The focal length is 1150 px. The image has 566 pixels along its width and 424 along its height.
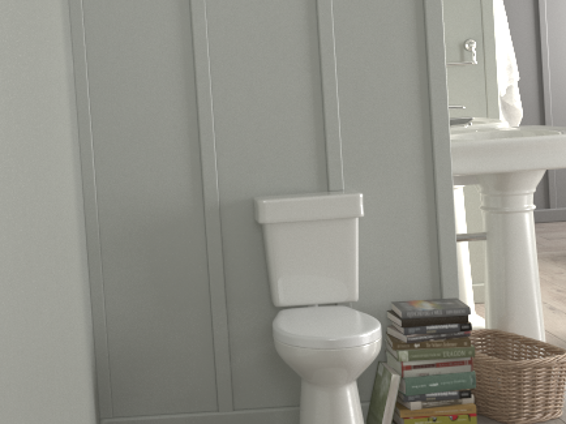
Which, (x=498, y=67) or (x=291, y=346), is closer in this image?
(x=291, y=346)

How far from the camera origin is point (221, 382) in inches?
150

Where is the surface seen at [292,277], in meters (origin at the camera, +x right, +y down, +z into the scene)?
(0.03, 0.20, 3.70)

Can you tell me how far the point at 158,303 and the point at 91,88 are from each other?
2.39 feet

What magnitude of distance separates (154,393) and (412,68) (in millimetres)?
1335

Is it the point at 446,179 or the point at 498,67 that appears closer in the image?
the point at 446,179

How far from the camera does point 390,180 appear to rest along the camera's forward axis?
3820 millimetres

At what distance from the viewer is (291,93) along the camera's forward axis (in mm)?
3739

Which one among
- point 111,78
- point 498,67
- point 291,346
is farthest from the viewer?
point 498,67

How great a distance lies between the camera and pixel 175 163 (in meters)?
3.71

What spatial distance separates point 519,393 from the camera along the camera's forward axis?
13.7 feet

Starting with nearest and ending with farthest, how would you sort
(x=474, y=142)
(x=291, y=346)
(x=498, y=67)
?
(x=291, y=346) → (x=474, y=142) → (x=498, y=67)

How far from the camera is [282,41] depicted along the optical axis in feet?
12.2

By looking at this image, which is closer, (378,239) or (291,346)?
(291,346)

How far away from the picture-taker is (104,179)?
12.1 feet

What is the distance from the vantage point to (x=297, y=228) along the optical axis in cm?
368

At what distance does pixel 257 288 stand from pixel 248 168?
0.39 metres

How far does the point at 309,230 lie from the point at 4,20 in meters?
2.51

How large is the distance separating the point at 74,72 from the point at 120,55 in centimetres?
16

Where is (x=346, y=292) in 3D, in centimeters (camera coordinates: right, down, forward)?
(19, 25, 373)

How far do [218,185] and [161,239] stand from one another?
0.25 metres

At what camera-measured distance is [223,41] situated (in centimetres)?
369

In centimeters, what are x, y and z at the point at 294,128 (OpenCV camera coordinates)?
(3, -27, 375)
